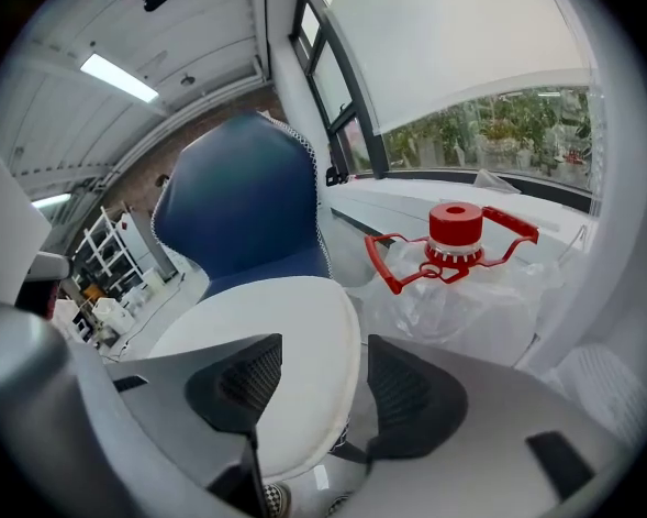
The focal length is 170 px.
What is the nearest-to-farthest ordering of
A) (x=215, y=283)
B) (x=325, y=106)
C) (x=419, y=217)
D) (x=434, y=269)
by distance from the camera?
(x=434, y=269) → (x=215, y=283) → (x=419, y=217) → (x=325, y=106)

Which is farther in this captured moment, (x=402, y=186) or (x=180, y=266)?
(x=180, y=266)

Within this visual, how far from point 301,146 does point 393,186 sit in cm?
87.8

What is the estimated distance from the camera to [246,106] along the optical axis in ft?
7.355

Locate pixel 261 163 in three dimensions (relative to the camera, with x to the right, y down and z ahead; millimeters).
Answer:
(-131, -202, 310)

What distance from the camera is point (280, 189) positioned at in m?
0.331

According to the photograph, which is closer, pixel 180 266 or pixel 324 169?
pixel 324 169

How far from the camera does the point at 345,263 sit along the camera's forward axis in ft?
4.105

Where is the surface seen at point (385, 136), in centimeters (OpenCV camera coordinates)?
(50.9, -99.9, 113.2)

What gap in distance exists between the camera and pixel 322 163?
6.735 feet

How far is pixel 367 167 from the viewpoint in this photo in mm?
1719

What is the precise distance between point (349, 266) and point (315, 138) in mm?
1819

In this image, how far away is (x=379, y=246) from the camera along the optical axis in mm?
1197

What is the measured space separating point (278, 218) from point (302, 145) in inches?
6.47

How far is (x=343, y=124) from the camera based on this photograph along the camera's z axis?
1.550 meters

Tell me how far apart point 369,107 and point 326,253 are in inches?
55.27

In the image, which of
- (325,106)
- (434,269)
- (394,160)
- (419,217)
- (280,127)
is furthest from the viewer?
(325,106)

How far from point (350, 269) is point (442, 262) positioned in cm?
98.6

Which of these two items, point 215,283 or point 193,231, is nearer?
point 193,231

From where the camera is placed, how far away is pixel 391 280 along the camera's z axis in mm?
151

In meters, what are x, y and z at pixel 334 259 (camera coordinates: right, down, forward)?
(0.091, 0.001, 1.361)

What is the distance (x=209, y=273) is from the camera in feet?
1.450

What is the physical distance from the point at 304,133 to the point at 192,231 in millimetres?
2285
